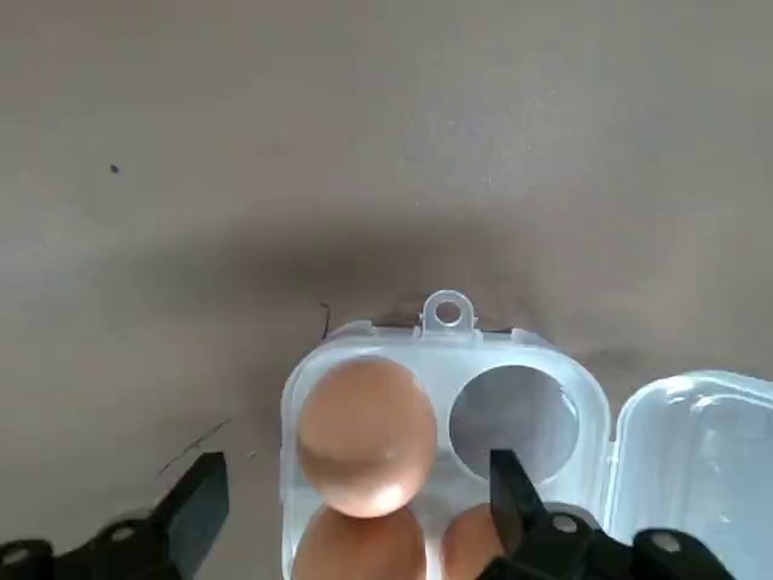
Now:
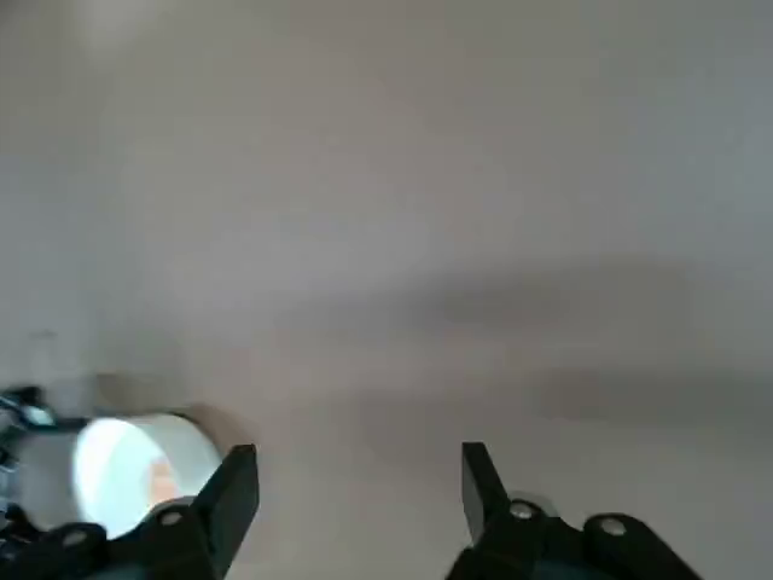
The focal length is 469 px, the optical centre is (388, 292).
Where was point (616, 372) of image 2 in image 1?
out of view
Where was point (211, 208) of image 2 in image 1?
out of view
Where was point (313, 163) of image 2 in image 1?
out of view
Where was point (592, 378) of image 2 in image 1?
out of view
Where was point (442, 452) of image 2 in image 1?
out of view
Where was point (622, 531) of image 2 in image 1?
on the gripper
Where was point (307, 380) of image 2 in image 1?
out of view
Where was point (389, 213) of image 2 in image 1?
out of view
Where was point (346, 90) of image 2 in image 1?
out of view
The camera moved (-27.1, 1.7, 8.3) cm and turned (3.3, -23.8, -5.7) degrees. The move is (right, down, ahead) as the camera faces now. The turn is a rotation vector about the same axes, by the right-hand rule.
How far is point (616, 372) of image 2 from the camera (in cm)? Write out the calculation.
Match in image 1: out of view, so can't triangulate
Depth by eye: about 20.2 cm
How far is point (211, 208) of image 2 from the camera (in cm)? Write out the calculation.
Match in image 1: out of view, so can't triangulate
Depth by eye: about 31.0 cm
